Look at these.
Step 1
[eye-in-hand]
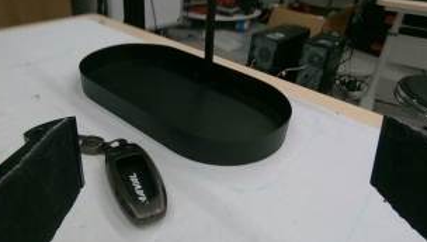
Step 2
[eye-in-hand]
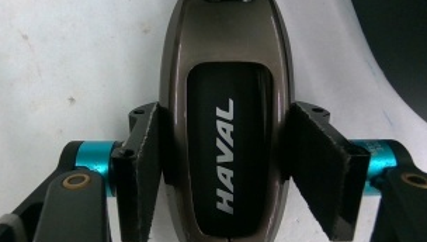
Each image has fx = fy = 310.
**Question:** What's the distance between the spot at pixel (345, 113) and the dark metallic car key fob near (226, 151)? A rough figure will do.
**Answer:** 2 inches

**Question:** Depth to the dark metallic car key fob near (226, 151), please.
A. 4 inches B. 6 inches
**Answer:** A. 4 inches

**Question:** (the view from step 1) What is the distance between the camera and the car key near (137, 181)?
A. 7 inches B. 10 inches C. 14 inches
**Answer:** B. 10 inches

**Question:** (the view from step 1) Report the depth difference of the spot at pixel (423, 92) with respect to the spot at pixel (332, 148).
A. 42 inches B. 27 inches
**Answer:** B. 27 inches

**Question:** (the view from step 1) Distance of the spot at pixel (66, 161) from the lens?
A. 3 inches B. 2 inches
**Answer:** A. 3 inches

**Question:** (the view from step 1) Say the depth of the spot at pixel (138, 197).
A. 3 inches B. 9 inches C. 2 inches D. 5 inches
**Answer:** B. 9 inches

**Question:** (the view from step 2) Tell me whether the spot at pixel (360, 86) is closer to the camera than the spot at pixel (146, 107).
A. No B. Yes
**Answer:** A. No

